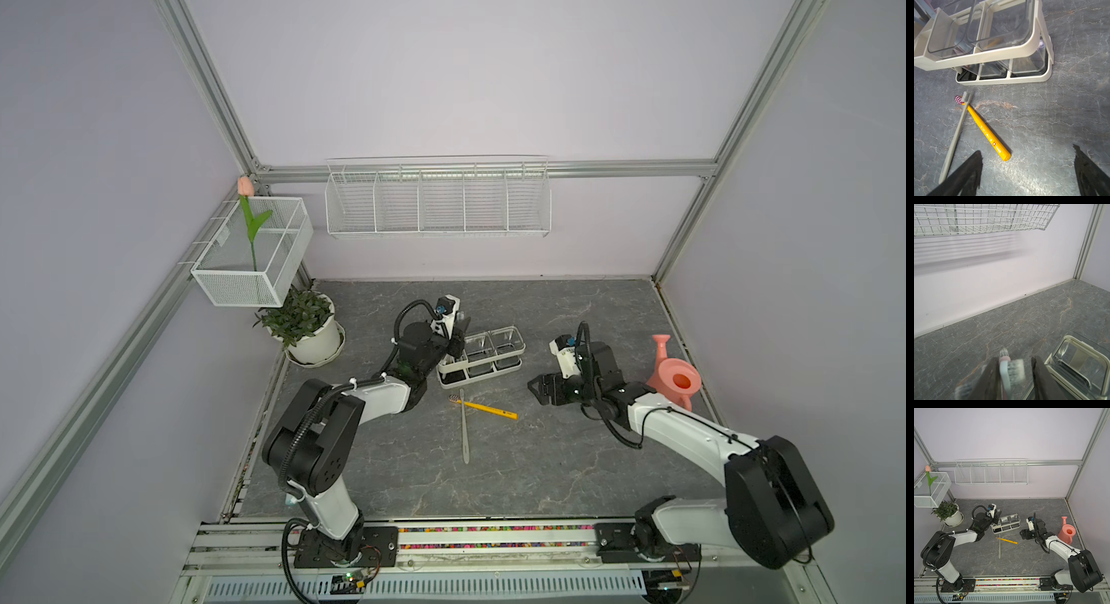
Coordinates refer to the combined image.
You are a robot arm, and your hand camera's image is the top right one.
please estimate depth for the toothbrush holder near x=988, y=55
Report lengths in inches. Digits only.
5.4
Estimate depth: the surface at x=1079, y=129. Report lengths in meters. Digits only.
0.150
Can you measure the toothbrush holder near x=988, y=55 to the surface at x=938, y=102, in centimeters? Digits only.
26.6
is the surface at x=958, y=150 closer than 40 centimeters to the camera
Yes
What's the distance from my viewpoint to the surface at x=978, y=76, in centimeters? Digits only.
24.7
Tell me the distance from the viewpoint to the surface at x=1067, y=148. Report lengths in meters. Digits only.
0.153
